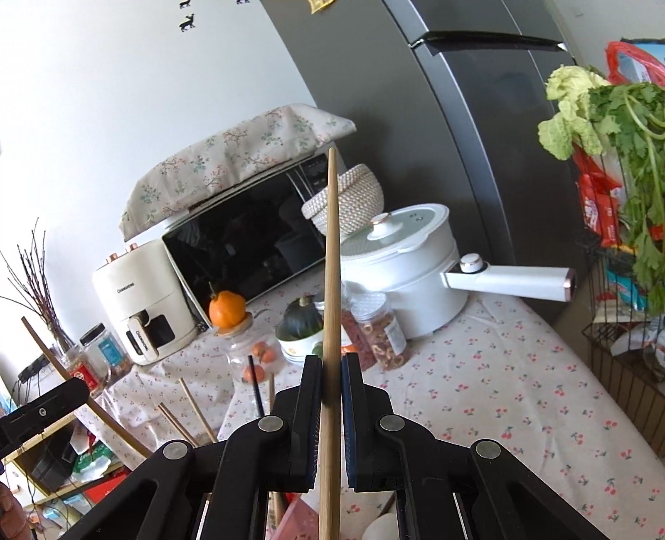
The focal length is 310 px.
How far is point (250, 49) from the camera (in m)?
0.887
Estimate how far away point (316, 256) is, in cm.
78.5
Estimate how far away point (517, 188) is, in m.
0.583
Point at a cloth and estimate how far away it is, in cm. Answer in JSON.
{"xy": [289, 132], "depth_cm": 66.7}
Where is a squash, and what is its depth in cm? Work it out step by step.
Pixel: (227, 306)
Edges: (227, 290), (227, 329)
Size in the image = 329 − 290 = 39 px
Real size ≈ 7.8 cm
Distance = focal length × real size / size in the image = 310 × 7.8 / 39 = 62.0 cm
